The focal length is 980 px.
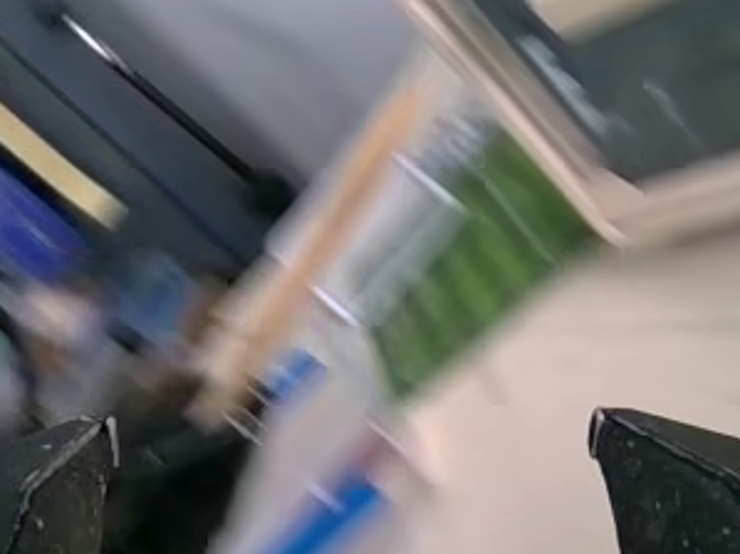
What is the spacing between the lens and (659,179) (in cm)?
44.9

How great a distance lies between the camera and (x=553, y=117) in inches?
17.80

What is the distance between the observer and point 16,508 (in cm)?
7.1

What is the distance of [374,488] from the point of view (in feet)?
1.736

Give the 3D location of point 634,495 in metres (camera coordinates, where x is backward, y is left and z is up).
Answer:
(-0.094, -0.025, -0.021)

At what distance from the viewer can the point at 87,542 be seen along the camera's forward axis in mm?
88

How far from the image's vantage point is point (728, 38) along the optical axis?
1.272ft

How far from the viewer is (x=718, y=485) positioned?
77 millimetres

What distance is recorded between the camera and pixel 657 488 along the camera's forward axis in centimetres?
8.8

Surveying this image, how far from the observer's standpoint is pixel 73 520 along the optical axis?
0.083m
